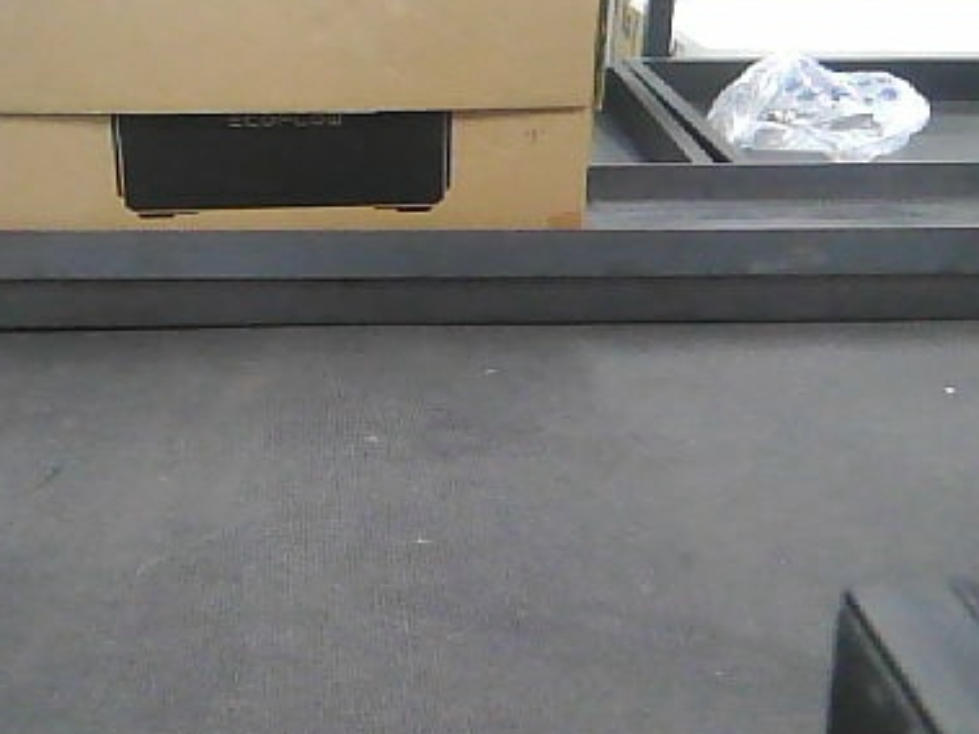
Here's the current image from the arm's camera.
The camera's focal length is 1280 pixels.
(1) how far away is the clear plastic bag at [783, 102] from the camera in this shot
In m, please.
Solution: 1.662
